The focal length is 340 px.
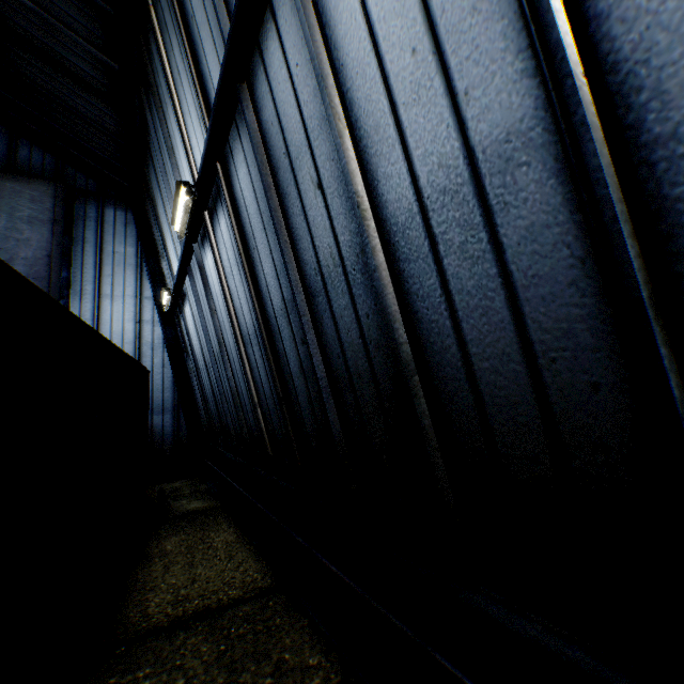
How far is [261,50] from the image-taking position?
3.45m

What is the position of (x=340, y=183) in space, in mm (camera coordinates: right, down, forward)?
(-13, -1310, 2822)

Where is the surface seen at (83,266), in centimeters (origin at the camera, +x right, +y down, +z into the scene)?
(-926, -270, 1227)

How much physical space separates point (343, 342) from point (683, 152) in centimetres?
252

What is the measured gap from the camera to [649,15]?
1.18 meters

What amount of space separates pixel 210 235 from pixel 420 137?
519cm

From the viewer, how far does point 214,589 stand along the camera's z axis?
462cm

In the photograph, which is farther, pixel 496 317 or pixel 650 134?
pixel 496 317

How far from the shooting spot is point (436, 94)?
6.29 ft

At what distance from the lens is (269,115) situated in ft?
11.8

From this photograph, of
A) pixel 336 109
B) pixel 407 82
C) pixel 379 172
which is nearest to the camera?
pixel 407 82

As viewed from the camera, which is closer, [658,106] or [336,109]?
[658,106]

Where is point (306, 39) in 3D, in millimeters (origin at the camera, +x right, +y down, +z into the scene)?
(-275, -2324, 2623)

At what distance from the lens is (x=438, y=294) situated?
2.21 meters

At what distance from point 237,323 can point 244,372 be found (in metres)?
0.91

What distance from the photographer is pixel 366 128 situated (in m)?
2.44

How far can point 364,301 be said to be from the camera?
9.46ft

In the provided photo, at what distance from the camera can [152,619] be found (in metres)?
4.06

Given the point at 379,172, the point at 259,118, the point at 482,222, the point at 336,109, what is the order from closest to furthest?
1. the point at 482,222
2. the point at 379,172
3. the point at 336,109
4. the point at 259,118

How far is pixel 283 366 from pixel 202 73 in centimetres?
445

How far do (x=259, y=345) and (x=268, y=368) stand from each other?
1.41ft

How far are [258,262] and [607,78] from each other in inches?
161

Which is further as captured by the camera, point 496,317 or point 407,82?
point 407,82
